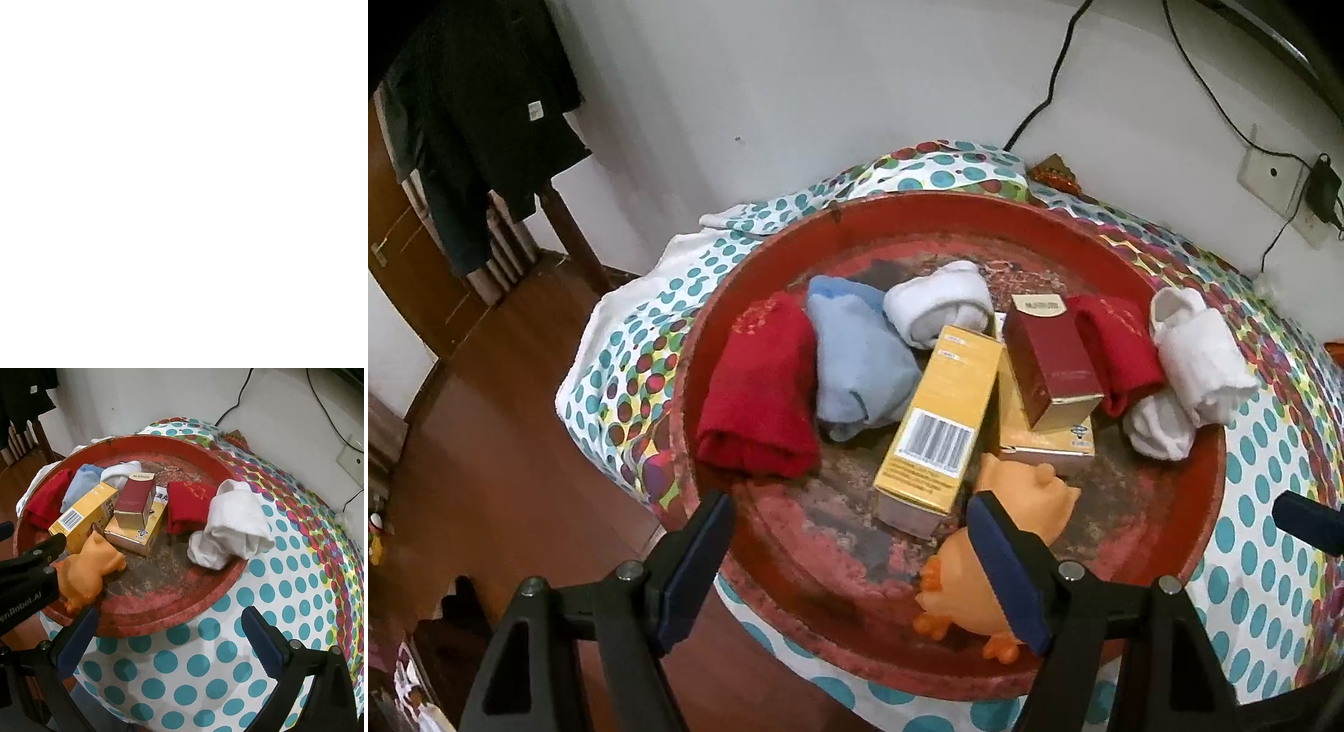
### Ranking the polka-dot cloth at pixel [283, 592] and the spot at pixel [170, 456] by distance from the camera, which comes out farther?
The spot at pixel [170, 456]

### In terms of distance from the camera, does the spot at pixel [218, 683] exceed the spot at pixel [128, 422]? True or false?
False

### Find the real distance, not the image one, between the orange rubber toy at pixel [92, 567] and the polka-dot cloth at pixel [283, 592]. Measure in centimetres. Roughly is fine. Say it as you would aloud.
Twenty-four centimetres

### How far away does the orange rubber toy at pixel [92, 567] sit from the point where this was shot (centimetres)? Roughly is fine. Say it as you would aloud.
Fifteen centimetres

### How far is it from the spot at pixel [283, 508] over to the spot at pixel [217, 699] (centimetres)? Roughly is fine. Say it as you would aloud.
Thirty-two centimetres

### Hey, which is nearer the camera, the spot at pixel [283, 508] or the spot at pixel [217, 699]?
The spot at pixel [217, 699]

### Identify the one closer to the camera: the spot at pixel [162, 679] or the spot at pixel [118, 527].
The spot at pixel [162, 679]

